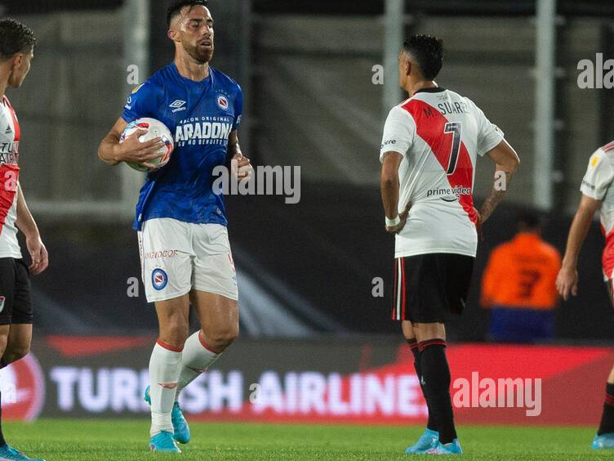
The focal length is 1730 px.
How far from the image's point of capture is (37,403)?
14.3 meters

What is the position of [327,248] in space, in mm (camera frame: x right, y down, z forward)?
(177, 156, 15310)

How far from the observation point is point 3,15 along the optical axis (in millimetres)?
15353

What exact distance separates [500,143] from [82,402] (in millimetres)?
6423

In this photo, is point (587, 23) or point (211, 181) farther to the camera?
point (587, 23)

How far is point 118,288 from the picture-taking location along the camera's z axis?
1530cm

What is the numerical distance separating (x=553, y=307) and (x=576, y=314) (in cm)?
23

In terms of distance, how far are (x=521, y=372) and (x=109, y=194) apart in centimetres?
394

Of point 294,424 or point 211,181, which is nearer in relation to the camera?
point 211,181

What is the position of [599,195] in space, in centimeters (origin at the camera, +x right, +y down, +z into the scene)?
(164, -19, 972)

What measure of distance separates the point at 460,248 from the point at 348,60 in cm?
745

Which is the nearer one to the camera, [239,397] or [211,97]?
[211,97]

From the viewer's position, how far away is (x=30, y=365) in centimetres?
1438

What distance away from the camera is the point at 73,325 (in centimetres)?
1533

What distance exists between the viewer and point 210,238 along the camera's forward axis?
8.57 metres

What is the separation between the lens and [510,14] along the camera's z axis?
15784 mm

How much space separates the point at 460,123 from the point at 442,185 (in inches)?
13.6

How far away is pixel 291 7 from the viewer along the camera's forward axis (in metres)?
15.8

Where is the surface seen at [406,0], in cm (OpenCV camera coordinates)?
(91, -210, 1578)

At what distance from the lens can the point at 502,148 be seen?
9016 millimetres

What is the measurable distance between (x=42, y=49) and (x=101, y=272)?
2.06 m
